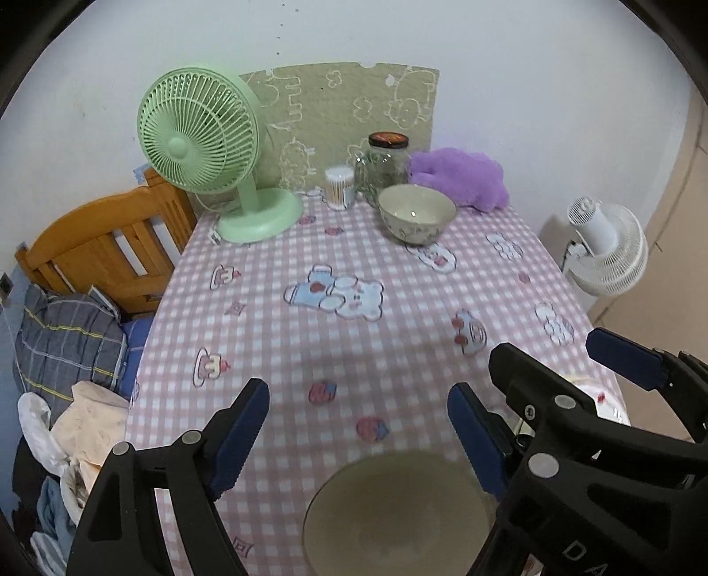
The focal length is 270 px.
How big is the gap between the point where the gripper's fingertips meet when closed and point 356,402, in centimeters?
16.0

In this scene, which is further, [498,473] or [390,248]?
[390,248]

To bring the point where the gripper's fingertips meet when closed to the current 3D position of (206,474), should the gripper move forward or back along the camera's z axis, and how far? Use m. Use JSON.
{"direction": "back", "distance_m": 0.069}

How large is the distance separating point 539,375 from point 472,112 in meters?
0.589

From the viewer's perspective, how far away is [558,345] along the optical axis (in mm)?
311

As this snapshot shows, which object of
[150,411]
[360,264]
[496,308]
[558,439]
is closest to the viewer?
[558,439]

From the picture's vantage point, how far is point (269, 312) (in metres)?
0.349

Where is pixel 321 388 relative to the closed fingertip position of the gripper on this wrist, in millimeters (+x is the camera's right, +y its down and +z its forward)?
(-38, 51, 156)

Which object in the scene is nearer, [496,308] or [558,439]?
[558,439]

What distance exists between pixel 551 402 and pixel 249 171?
400mm

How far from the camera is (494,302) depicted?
0.359 meters

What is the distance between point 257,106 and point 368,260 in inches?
10.86

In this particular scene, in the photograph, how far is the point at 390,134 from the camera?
1.371 feet

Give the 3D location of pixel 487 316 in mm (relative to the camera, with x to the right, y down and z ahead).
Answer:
(181, 9, 345)

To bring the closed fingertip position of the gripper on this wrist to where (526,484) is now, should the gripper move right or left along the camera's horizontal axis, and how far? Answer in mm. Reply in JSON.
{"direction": "right", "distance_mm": 36}

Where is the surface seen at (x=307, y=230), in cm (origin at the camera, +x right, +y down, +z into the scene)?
(-8.7, -13.9, 45.8)

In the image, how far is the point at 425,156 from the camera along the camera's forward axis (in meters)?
0.483

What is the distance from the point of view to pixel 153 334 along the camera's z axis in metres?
0.323

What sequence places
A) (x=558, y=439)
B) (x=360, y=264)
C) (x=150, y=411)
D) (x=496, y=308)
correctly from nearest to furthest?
(x=558, y=439)
(x=150, y=411)
(x=496, y=308)
(x=360, y=264)

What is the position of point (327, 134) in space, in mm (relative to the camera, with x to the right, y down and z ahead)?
(-59, -350, 461)

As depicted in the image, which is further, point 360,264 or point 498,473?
point 360,264

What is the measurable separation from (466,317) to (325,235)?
0.259 meters

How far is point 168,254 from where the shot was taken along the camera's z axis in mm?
619

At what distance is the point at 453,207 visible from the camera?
15.32 inches

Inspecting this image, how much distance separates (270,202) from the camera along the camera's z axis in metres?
0.483

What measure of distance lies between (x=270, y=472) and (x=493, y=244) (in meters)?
0.486

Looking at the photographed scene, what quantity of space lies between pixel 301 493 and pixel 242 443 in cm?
18.5
